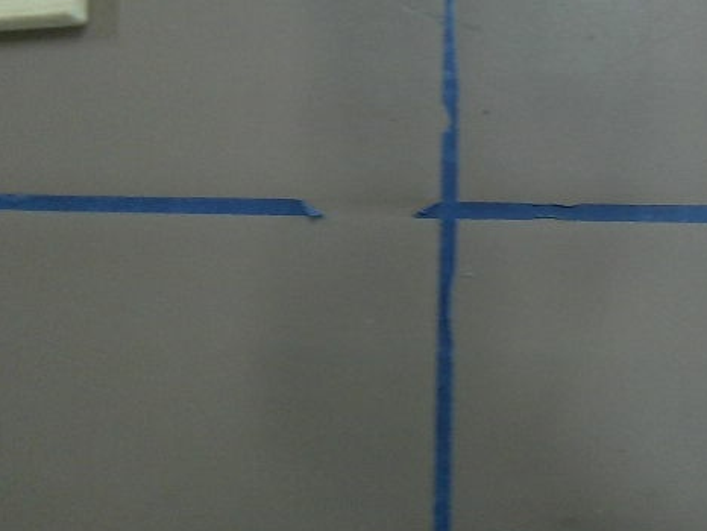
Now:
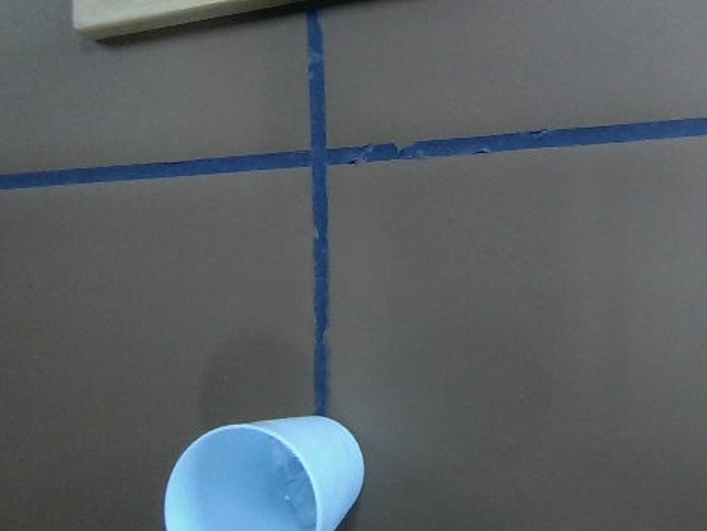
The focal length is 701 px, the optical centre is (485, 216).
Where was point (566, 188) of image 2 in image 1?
[29, 252]
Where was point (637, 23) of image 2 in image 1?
[108, 104]
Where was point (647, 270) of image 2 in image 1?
[90, 333]
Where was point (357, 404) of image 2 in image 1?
out of view
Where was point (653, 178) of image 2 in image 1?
[104, 249]
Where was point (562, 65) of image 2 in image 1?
[38, 136]
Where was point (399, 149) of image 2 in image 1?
out of view
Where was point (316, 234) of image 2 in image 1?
out of view
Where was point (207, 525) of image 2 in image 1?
out of view
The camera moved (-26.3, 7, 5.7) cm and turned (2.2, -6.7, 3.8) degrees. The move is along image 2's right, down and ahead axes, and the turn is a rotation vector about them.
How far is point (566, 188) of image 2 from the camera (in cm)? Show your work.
Same point in image 1: (29, 252)
Lens distortion: small
Corrected for the turn = (29, 252) rotated by (-2.2, 6.7, -3.8) degrees = (140, 302)
Parallax in x = 140 - 566 = -426 px
Pixels from centre = 140 - 485 = -345 px
Depth = (focal length · move right - pixels from centre · move ahead) / parallax = (701 · (-26.3) - (-345) · 5.7) / (-426) = (-18436.3 - (-1966.5)) / (-426) = -16469.8 / (-426) = 38.7 cm
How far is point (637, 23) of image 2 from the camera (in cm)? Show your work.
Same point in image 1: (108, 104)
Lens distortion: small
Corrected for the turn = (108, 104) rotated by (-2.2, 6.7, -3.8) degrees = (204, 158)
Parallax in x = 204 - 637 = -433 px
Pixels from centre = 204 - 485 = -281 px
Depth = (focal length · move right - pixels from centre · move ahead) / parallax = (701 · (-26.3) - (-281) · 5.7) / (-433) = (-18436.3 - (-1601.7)) / (-433) = -16834.6 / (-433) = 38.9 cm
